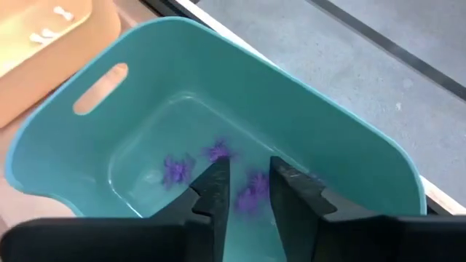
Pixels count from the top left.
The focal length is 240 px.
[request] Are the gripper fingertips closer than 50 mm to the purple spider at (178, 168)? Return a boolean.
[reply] False
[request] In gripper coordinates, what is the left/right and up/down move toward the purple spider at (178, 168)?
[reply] Left: 55 mm, down: 46 mm
